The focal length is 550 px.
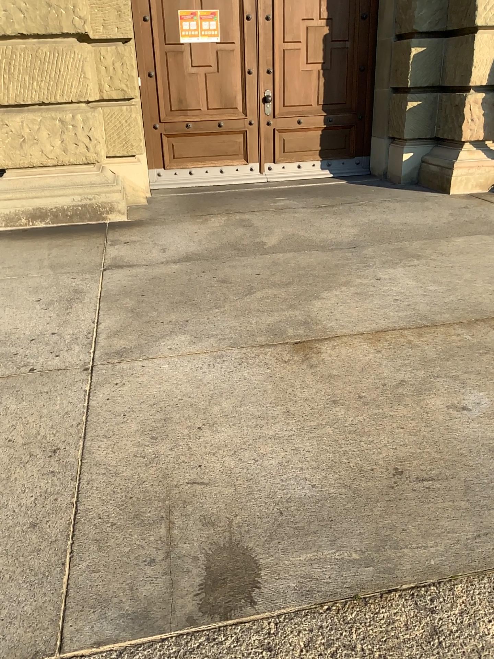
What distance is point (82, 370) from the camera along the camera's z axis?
7.88 feet

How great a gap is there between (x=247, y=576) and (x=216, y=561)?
96 millimetres

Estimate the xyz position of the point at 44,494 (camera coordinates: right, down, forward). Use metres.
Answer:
(-0.62, 0.53, 1.67)

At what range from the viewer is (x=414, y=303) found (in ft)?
9.71

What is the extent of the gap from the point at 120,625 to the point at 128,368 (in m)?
1.27

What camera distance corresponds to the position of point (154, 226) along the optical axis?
4562mm

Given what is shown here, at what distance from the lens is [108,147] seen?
4879 mm

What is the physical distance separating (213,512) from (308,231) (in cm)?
303

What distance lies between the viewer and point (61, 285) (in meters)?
3.38

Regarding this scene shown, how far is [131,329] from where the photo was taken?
2.77m

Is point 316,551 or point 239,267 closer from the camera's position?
point 316,551

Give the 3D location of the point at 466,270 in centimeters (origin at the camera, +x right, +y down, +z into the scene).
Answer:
(137, -32, 340)

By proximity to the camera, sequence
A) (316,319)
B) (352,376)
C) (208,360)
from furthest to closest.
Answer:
(316,319)
(208,360)
(352,376)

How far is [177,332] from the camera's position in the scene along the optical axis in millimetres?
2730

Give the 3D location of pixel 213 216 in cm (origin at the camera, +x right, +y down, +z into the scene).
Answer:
(-28, -93, 480)

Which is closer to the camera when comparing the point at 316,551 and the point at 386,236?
the point at 316,551

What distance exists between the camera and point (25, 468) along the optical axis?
5.87 ft

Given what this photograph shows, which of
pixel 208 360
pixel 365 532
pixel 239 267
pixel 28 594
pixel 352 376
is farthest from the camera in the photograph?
pixel 239 267

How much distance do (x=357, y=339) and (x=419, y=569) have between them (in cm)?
134

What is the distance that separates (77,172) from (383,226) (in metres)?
2.64

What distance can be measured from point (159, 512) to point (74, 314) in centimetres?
165

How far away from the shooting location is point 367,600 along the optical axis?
4.30 ft

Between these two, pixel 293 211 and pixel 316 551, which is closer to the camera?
pixel 316 551
